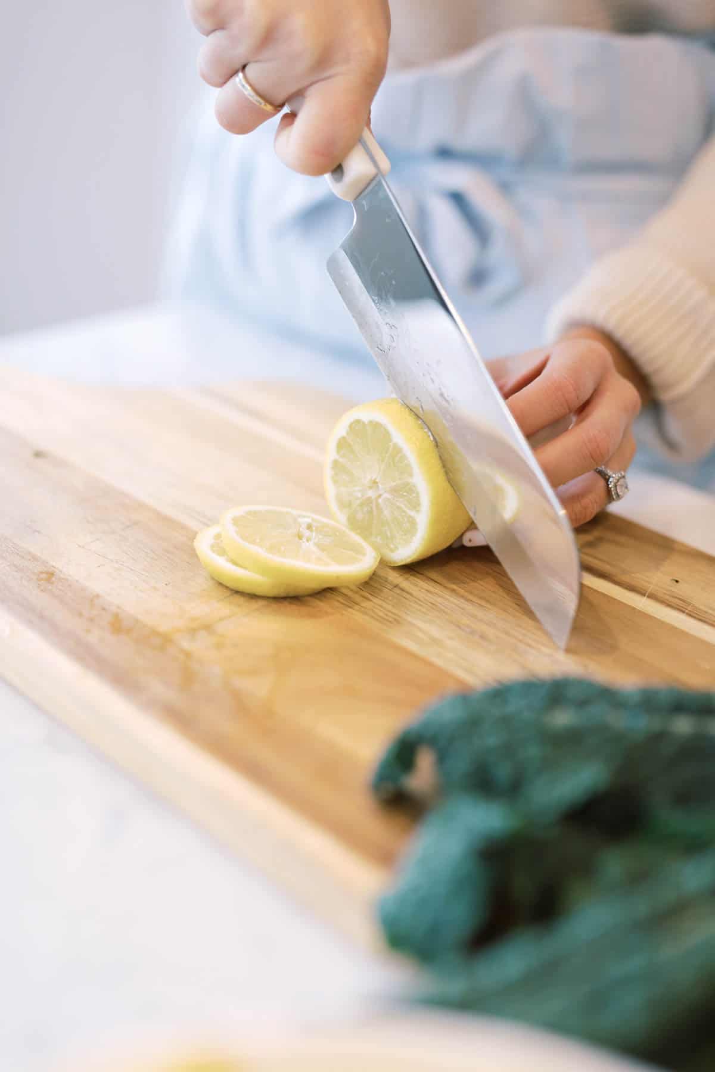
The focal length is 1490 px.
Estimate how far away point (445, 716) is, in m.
0.422
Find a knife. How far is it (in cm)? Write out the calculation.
Position in the image: (451, 390)
Opposite edges: (340, 167), (567, 639)
Span in pixels = √((567 - 340)² + (639 - 167)²) = 524 px
Physical span ≈ 18.5 cm
Distance = focal length · physical span / span in pixels = 1490 · 18.5 / 524 = 52.6 cm
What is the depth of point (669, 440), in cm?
68.1
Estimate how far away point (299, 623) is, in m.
0.522
